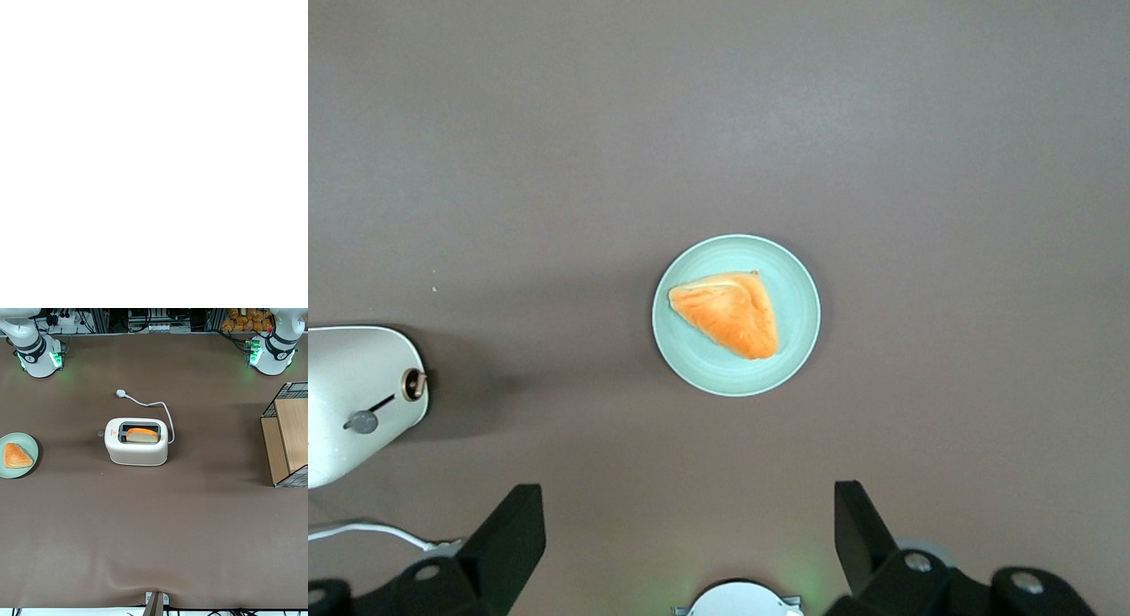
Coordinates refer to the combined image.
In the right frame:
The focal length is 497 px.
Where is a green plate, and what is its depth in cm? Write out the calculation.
Pixel: (693, 353)
Opposite edges: (652, 315), (819, 315)
Size in the image = 819 − 652 = 167 px
Physical size ≈ 20.1 cm
Distance from the camera = focal length × physical size ÷ size in the image = 497 × 20.1 ÷ 167 = 59.8 cm
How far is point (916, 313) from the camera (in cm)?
62.0
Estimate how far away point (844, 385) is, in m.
0.640
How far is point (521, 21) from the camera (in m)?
0.532
